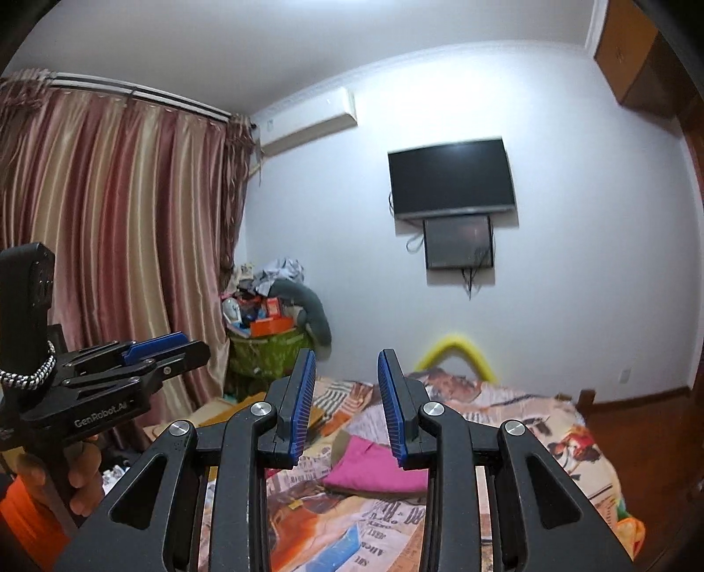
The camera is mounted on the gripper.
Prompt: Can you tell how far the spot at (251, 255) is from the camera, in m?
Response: 2.26 meters.

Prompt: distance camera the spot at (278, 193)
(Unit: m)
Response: 2.07 meters.

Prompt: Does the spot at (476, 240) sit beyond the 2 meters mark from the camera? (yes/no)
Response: No.

